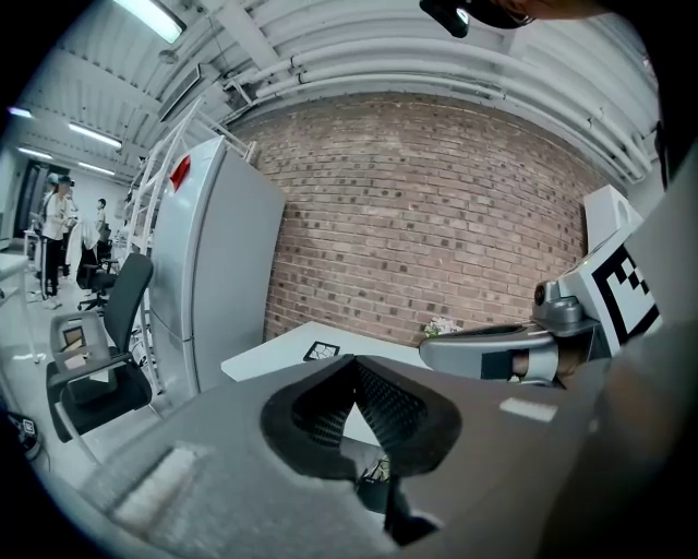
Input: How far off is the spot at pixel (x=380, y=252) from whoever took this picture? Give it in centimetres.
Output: The camera is 86.7 centimetres from the spot at pixel (x=380, y=252).
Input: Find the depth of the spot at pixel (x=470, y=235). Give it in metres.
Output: It's about 0.749 metres away.
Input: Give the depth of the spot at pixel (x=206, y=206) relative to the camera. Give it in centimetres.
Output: 48.2 centimetres.
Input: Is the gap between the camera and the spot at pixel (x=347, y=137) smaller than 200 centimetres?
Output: yes
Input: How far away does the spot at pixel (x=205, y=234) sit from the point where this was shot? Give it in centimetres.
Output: Somewhere near 50.9 centimetres.
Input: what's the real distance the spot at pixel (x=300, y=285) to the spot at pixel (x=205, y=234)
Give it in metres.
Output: ~0.581 metres
